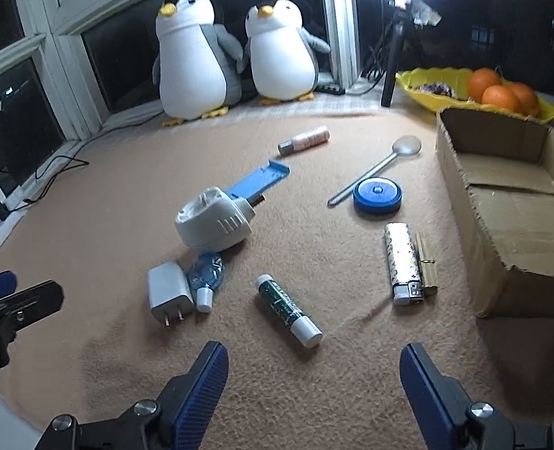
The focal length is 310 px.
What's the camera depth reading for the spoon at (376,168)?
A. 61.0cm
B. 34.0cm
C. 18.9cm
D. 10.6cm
B
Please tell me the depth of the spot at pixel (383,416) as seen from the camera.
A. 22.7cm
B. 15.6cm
B
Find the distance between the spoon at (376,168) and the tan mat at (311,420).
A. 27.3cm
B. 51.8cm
A
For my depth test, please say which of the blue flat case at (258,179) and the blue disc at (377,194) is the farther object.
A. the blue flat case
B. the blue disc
A
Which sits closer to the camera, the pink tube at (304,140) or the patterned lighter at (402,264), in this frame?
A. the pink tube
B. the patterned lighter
B
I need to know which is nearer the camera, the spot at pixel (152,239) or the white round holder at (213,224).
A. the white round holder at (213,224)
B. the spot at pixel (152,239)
A
